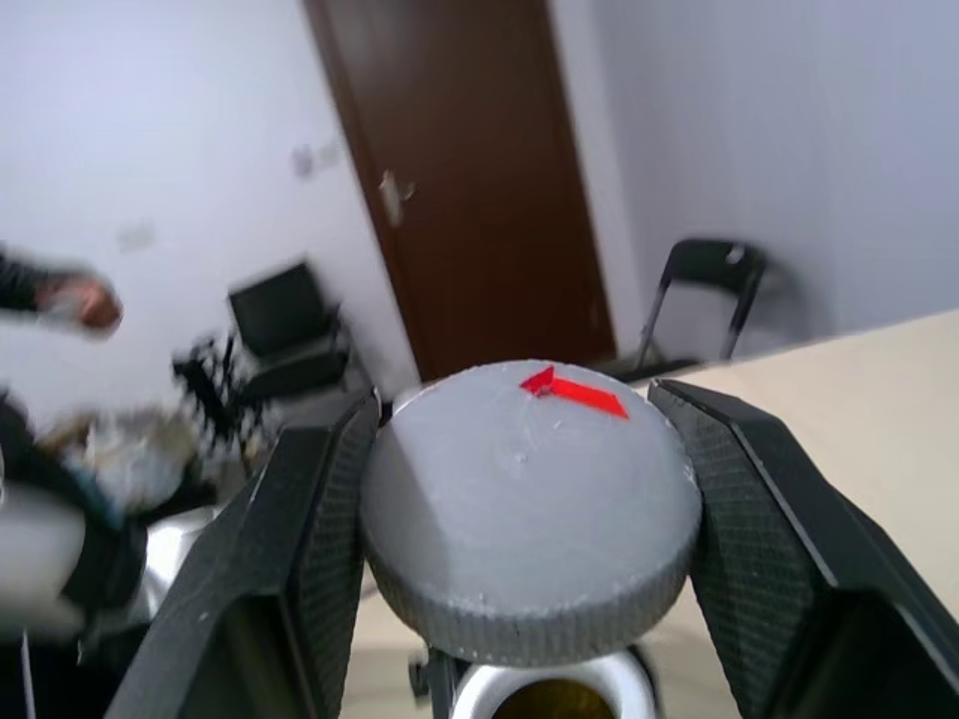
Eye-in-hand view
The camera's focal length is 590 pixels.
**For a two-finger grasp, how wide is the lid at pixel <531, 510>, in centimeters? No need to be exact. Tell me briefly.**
The estimated width of the lid at pixel <531, 510> is 5 cm.

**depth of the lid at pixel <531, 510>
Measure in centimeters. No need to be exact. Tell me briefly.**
The depth of the lid at pixel <531, 510> is 8 cm.

